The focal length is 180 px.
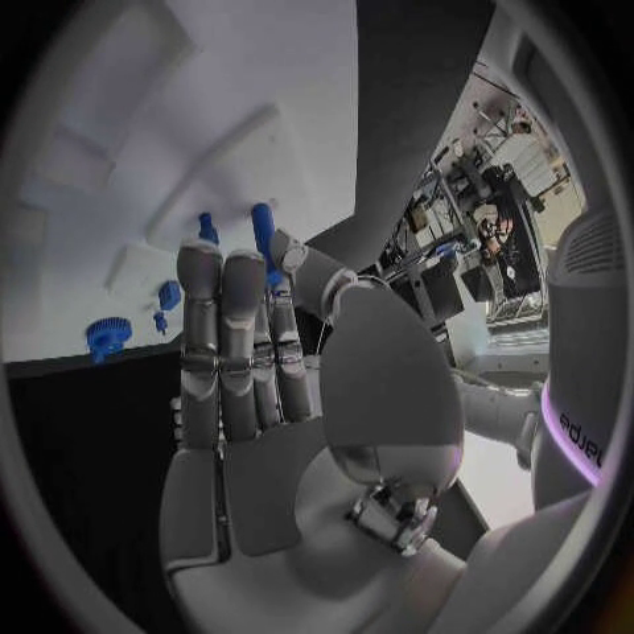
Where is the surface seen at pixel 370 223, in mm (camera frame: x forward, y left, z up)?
(281, -101, 127)

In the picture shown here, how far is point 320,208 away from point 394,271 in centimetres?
103.5

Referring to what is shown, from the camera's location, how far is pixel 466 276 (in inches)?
89.90

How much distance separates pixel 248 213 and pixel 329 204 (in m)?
0.091

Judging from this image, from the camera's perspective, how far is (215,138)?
6.8 centimetres

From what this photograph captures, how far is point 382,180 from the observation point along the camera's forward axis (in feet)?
0.578

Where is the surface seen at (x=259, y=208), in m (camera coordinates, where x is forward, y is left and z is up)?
(0.123, 0.040, 0.066)

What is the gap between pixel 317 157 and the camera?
0.115 meters

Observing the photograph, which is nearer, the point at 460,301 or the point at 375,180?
the point at 375,180

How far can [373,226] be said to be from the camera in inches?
11.63

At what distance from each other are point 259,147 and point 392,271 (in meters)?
1.123

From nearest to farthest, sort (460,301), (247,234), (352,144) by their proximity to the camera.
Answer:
(352,144), (247,234), (460,301)

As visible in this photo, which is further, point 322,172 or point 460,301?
point 460,301

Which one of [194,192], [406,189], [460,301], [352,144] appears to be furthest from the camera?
[460,301]

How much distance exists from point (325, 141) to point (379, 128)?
50mm

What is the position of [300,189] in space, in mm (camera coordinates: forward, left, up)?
(138, 10, 87)

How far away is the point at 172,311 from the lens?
20.3 centimetres

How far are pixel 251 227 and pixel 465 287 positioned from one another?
12.082 feet

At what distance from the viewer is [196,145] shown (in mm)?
65

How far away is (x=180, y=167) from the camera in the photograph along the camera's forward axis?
6.9 cm

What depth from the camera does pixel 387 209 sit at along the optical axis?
0.253m

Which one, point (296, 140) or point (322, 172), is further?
point (322, 172)

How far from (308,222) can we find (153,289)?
177 mm
